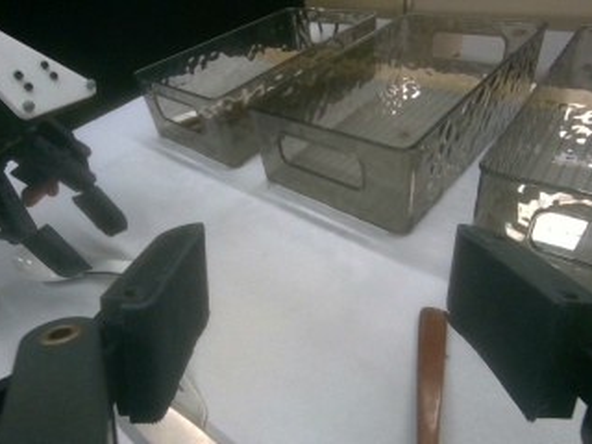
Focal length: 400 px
Between pixel x=245, y=43 and the reddish-brown handle at x=430, y=369, the distance is 18.2 inches.
The vector from pixel x=430, y=87 to pixel x=63, y=272 has a length of 16.6 inches.
From the viewpoint, the reddish-brown handle at x=430, y=369 is farther than pixel x=555, y=396 by approximately 5.6 inches.
The depth at pixel x=430, y=87 is 18.7 inches.
Pixel x=245, y=43 has a depth from the camera of 20.7 inches.
The actual distance between pixel x=565, y=396 and pixel x=528, y=172 is close to 11.9 inches.
